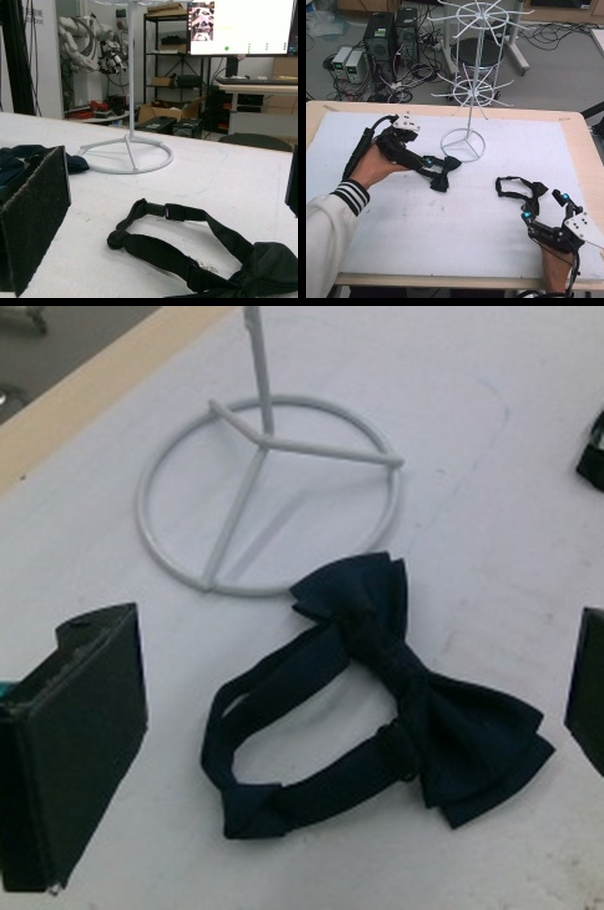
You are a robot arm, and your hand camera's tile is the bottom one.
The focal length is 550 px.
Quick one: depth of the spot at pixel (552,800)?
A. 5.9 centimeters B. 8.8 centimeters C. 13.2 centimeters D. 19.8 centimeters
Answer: D
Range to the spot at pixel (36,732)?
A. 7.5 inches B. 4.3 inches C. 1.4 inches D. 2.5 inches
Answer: D
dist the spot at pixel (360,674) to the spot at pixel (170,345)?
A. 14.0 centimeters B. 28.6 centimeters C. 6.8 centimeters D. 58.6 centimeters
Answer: B
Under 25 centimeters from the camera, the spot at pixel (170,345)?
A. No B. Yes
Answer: A
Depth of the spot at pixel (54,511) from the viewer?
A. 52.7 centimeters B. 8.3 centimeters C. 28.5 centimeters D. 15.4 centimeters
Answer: C
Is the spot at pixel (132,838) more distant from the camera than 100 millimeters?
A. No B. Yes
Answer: B
